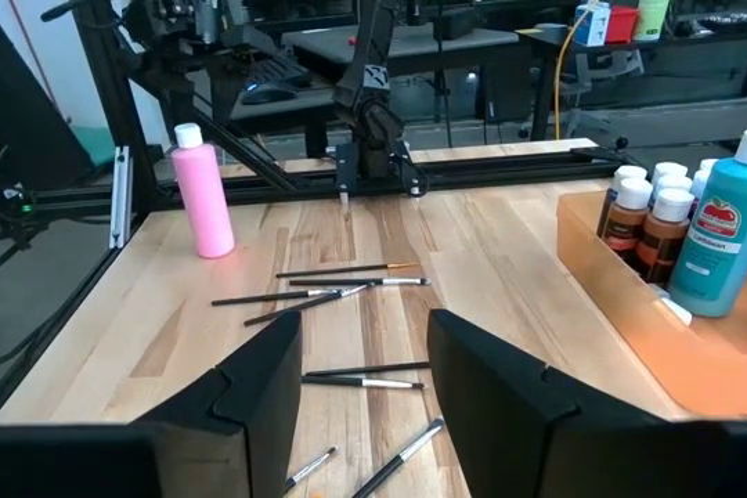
To make the pink bottle at (197, 166)'s bounding box enclose the blue bottle at (725, 237) as well, do you extend it on the left or right side?
Right.
Would shifting the blue bottle at (725, 237) to the right, in the camera's view, reduce its clearance from the pink bottle at (197, 166)?
No.
